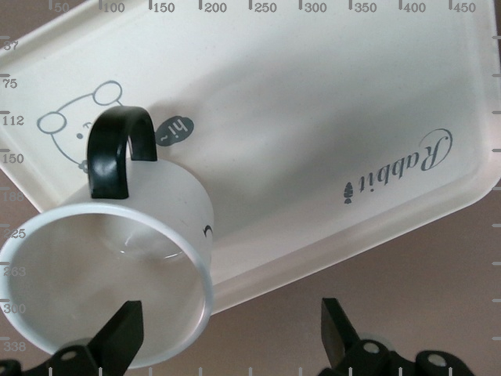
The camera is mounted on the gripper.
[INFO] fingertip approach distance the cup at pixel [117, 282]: 3.3 cm
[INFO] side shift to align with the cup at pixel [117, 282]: left by 7.8 cm
